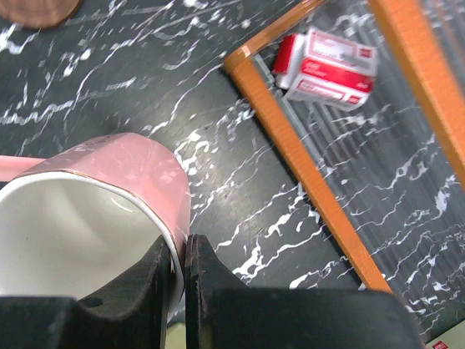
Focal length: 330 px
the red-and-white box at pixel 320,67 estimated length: 89 millimetres.
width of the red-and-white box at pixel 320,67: 59 millimetres.
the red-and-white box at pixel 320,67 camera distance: 287 millimetres.
